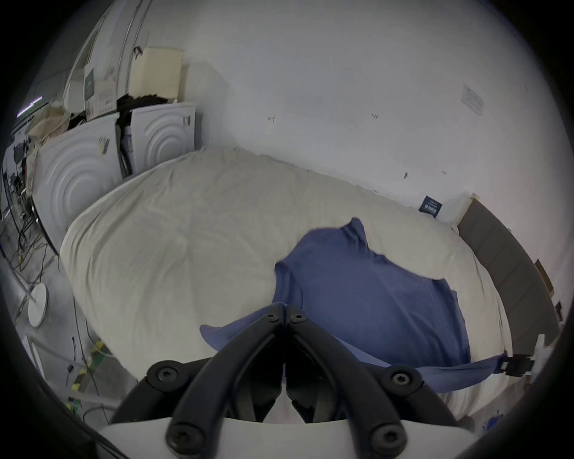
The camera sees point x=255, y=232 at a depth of 44.8 cm.
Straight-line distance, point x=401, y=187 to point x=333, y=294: 102.0 cm.
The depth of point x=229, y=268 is 34.9 cm.
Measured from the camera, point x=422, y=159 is 82.1 cm away.
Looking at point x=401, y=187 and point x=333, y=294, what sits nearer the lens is point x=333, y=294.
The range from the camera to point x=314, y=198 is 67.1 cm.
